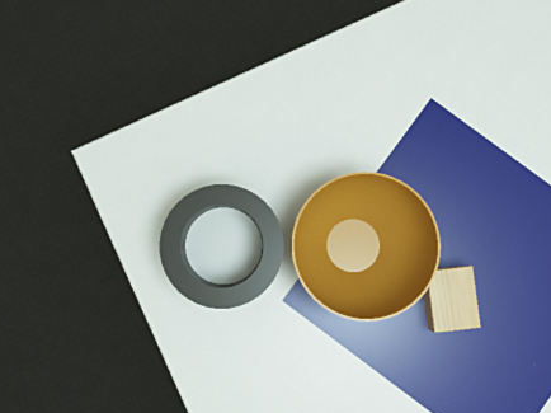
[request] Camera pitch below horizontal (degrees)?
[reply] 85 deg
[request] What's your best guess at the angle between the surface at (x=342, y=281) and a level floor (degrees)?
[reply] 39 deg
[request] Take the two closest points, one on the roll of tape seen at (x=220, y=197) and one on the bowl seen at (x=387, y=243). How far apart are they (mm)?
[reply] 7 mm
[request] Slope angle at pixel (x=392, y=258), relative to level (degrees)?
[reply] 41 deg
